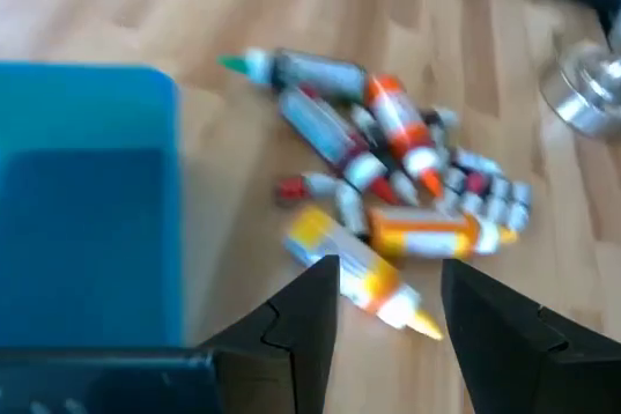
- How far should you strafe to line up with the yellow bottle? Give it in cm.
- Left 1.3 cm.
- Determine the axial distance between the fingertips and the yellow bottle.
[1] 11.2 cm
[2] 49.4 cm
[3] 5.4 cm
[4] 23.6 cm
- 1
